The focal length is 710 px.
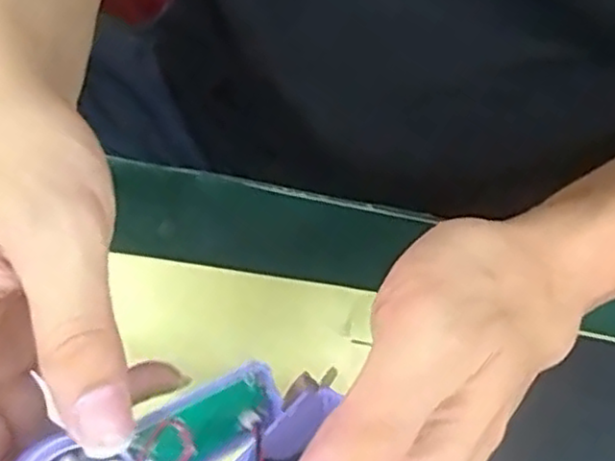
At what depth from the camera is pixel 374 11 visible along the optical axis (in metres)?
0.335

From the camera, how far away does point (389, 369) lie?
19.4 centimetres

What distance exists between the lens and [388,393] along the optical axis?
0.192 m

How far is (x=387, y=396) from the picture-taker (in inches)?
7.56

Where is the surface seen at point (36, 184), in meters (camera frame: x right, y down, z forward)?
(-0.075, -0.012, 0.190)

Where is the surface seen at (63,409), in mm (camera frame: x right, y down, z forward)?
(-67, 49, 189)

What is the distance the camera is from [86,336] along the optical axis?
0.188 m

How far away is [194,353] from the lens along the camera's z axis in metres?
0.344

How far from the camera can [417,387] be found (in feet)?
0.636

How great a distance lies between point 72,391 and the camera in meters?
0.189

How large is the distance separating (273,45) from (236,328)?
149mm

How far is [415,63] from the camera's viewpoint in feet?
1.163

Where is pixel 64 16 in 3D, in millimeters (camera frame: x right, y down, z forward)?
(-95, -83, 270)
